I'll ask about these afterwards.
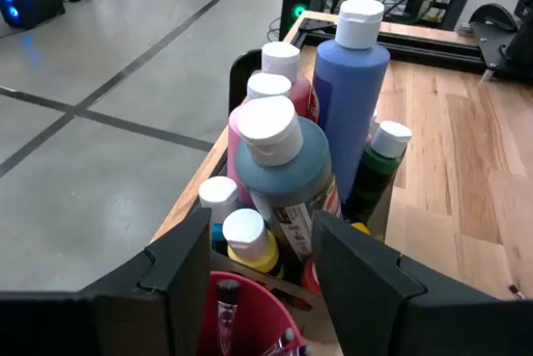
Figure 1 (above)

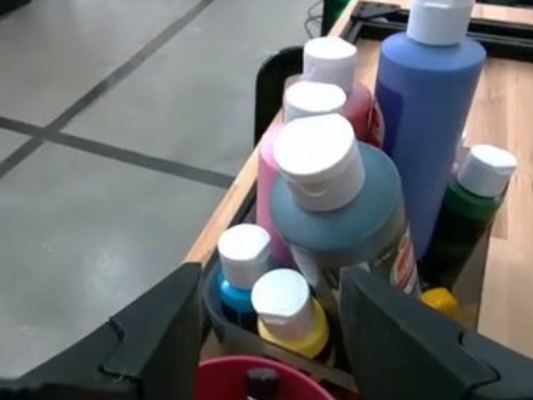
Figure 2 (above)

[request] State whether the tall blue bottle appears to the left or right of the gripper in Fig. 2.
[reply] Right.
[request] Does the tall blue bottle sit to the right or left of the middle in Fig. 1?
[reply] Right.
